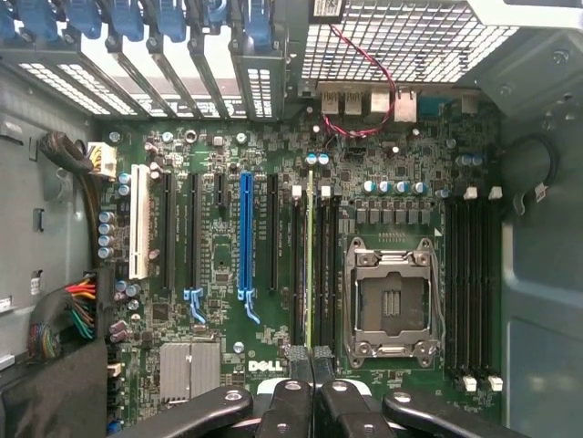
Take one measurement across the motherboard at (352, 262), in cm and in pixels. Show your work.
True size ~ 31.3 cm
Endpoints: (105, 265), (496, 261)
Size in pixels = sqrt((496 - 105)**2 + (265 - 261)**2) = 391 px
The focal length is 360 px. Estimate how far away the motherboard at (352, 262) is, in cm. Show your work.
Depth = focal length * true size / size in pixels = 360 * 31.3 / 391 = 28.8 cm
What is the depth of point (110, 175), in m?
0.274
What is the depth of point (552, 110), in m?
0.226
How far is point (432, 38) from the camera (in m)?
0.196
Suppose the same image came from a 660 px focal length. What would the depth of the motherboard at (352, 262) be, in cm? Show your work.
Depth = focal length * true size / size in pixels = 660 * 31.3 / 391 = 52.8 cm
